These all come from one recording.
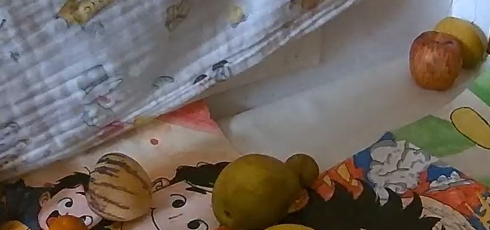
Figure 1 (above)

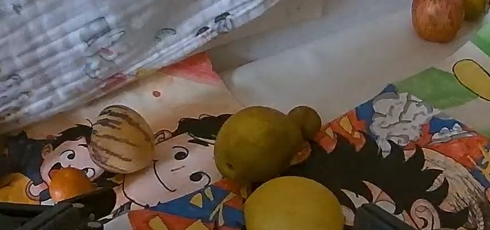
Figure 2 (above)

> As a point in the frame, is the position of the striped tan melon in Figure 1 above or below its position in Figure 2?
below
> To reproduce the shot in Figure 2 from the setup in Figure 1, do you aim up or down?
down
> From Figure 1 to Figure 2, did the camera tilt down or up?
down
